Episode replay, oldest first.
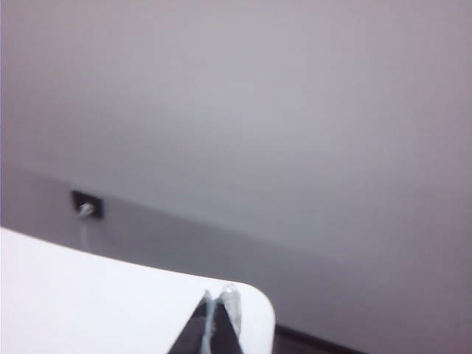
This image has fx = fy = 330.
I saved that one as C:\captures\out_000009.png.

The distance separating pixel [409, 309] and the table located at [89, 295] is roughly 87 cm.
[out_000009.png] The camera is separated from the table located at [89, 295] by 45 cm.
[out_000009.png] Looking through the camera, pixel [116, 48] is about 64 cm away.
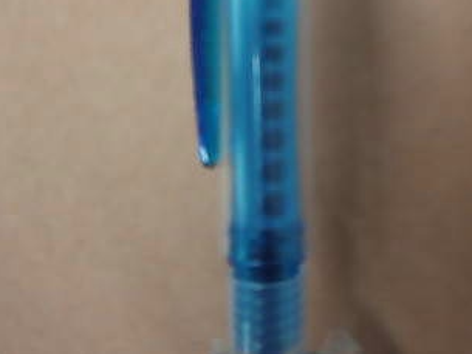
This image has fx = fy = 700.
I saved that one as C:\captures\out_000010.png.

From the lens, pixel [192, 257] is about 14 cm away.
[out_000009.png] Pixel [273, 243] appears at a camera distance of 89 cm.
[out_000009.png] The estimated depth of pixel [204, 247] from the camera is 96 cm.
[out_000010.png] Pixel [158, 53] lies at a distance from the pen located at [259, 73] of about 4 cm.
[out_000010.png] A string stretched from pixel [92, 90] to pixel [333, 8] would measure 5 cm.
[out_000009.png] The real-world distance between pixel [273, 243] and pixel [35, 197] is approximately 70 cm.
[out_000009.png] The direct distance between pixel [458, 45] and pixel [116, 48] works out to 59 cm.
